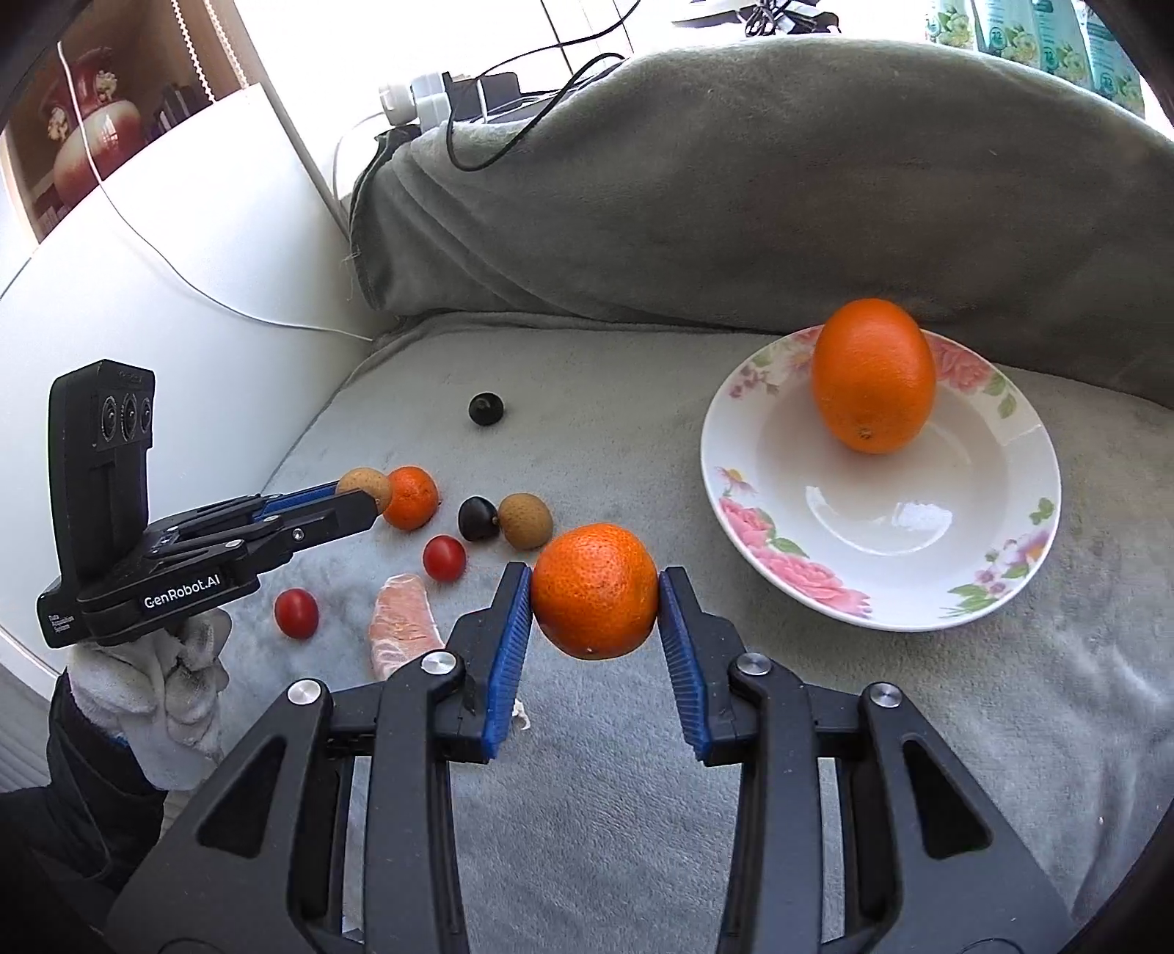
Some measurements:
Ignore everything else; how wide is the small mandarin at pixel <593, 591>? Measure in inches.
1.3 in

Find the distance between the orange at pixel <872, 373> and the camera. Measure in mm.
162 mm

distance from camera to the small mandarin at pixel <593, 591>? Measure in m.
0.106 m

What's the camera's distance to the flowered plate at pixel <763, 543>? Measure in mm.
164 mm

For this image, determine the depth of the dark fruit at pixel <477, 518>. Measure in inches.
9.5 in

